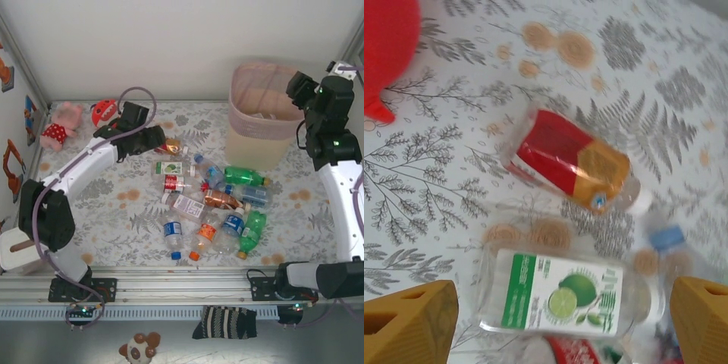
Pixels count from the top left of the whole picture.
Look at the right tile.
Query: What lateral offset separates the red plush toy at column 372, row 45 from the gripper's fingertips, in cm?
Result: Roughly 13.6 cm left.
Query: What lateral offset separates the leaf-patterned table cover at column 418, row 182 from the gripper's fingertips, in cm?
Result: Roughly 11.6 cm left.
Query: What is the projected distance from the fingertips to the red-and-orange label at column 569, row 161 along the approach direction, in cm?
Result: 13.9 cm along the approach axis.
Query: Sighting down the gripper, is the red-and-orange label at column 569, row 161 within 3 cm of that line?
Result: yep
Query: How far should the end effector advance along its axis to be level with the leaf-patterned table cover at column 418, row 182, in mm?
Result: Still 144 mm.
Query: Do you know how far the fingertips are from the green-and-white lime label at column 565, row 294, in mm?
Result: It's 141 mm.
